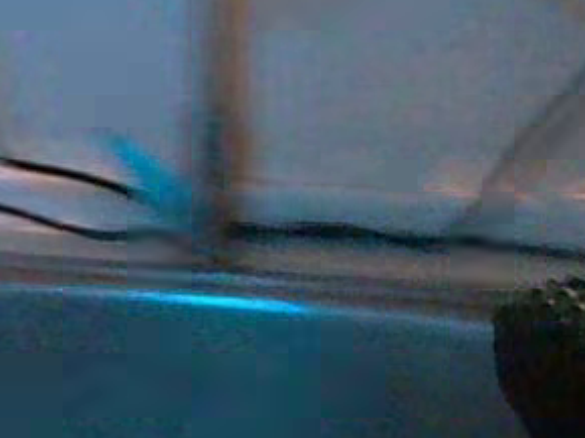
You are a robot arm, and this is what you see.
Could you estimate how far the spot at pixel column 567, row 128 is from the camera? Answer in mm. 494
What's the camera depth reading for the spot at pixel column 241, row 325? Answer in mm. 434
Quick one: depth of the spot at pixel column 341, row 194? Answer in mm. 512
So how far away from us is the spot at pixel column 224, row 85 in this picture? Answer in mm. 478
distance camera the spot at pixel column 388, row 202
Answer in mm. 510
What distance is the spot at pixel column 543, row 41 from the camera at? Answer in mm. 478
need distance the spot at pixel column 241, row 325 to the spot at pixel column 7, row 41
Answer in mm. 227
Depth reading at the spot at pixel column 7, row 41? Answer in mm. 482
